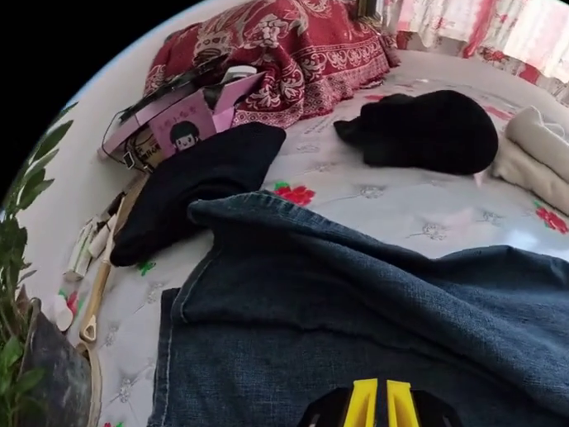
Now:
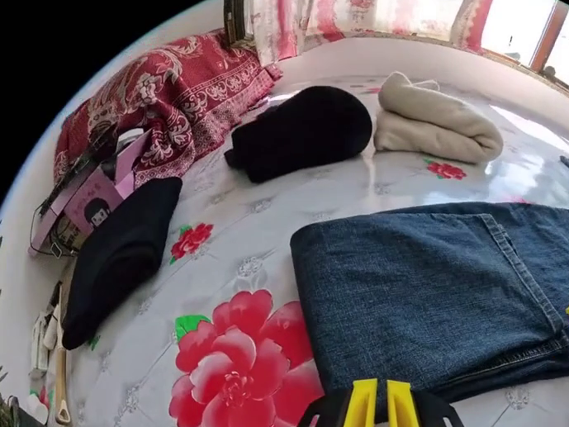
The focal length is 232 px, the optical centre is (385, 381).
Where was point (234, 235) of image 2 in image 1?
[337, 212]
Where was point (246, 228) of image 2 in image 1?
[351, 209]
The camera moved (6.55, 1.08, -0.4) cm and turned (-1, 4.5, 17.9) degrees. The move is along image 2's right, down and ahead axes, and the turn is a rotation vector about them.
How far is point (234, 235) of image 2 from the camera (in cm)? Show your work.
Same point in image 1: (337, 212)
Lens distortion: too large to triangulate
Estimated depth ≈ 25.4 cm
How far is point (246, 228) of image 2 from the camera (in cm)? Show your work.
Same point in image 1: (351, 209)
Lens distortion: too large to triangulate
Estimated depth ≈ 25.9 cm
